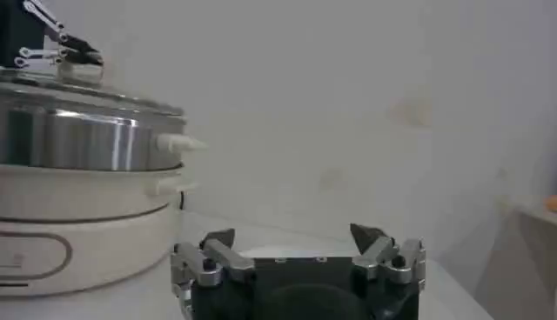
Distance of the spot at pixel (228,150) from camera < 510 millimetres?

Nope.

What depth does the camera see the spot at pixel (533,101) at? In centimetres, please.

56.5 centimetres.

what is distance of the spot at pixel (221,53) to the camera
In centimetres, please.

66.9 centimetres.

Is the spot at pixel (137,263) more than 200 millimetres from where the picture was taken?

Yep.

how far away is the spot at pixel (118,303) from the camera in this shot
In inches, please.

12.8 inches.

